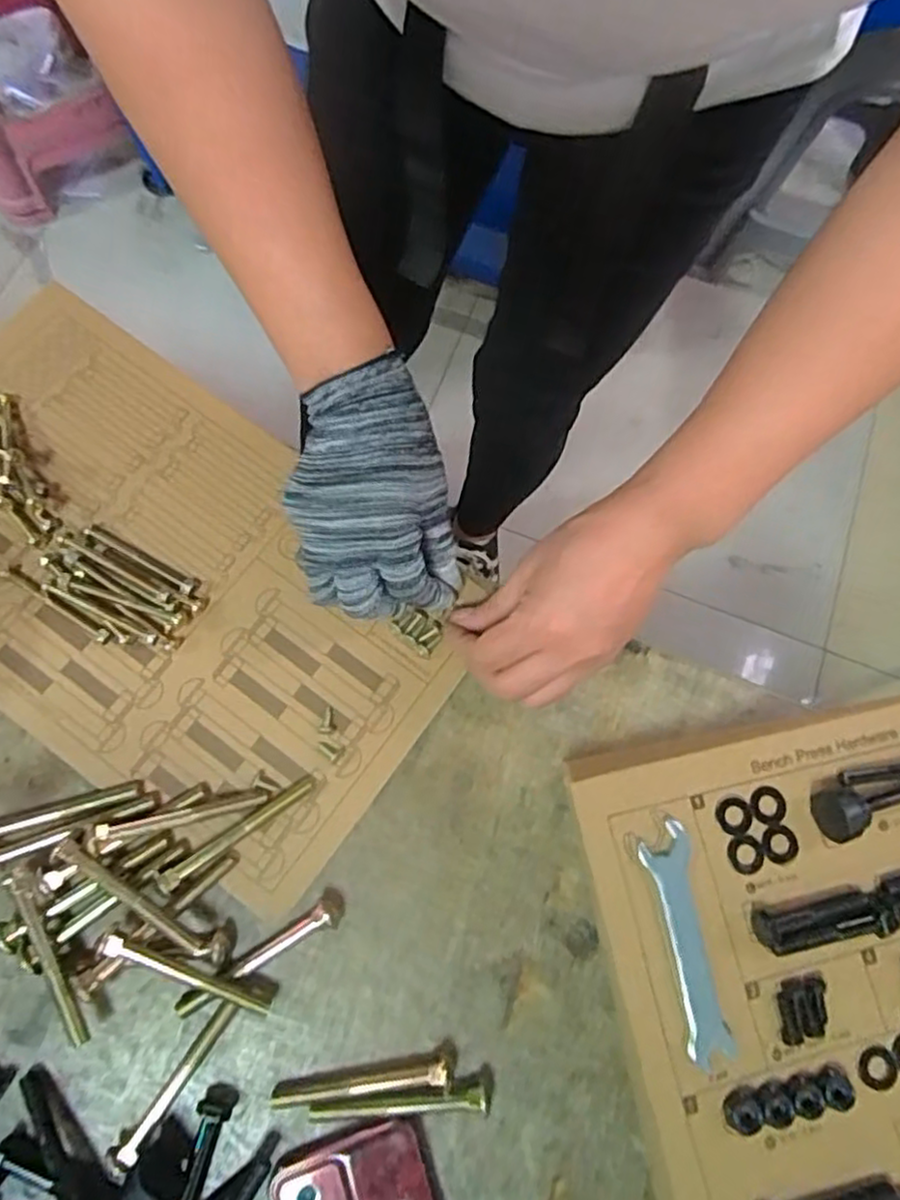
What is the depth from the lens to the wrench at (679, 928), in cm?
35.9
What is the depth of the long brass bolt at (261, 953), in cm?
38.0
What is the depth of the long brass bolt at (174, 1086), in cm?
36.2
